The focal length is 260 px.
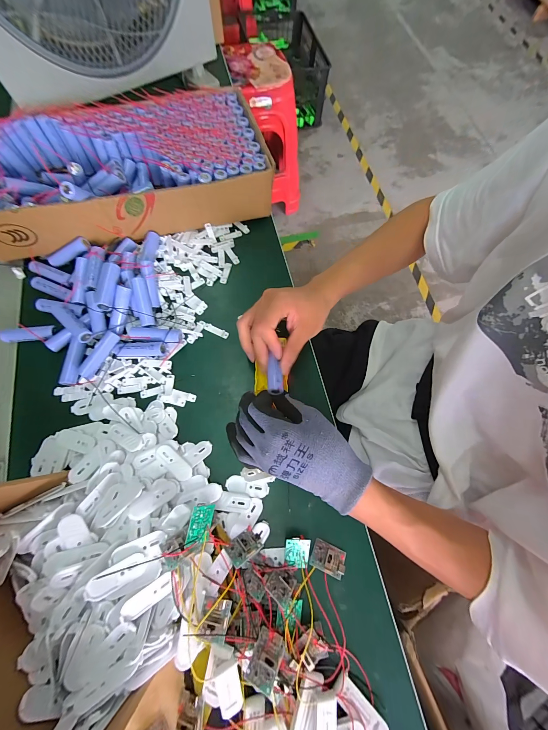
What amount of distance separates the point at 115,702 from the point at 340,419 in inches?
15.40

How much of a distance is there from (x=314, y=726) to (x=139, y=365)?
15.67 inches

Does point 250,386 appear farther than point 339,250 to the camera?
No

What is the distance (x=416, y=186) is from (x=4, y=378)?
187.9 centimetres

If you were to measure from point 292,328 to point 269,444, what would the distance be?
0.143 meters

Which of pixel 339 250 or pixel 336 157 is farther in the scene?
pixel 336 157

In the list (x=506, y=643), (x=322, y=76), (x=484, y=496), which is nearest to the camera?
(x=506, y=643)

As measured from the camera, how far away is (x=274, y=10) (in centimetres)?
173.2

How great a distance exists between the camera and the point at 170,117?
0.404 meters

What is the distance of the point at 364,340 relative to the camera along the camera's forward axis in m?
0.491

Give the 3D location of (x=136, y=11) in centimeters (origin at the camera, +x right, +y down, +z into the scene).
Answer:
(-23.3, -59.9, 44.5)

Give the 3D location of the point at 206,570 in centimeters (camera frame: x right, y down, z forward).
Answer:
(-6.5, 19.8, 25.2)

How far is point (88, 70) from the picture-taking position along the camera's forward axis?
0.418m

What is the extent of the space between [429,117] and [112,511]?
2.495 m

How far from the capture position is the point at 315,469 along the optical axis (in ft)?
0.823

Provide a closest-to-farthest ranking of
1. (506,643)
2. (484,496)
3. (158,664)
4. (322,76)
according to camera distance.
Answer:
(158,664) → (506,643) → (484,496) → (322,76)

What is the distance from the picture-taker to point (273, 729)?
9.13 inches

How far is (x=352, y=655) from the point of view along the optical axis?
265 millimetres

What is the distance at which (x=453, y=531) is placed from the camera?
0.280 m

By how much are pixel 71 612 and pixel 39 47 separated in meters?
0.702

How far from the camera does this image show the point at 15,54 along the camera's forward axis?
0.369m

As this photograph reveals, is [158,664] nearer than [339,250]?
Yes

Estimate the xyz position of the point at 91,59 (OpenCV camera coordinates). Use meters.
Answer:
(-0.315, -0.528, 0.454)
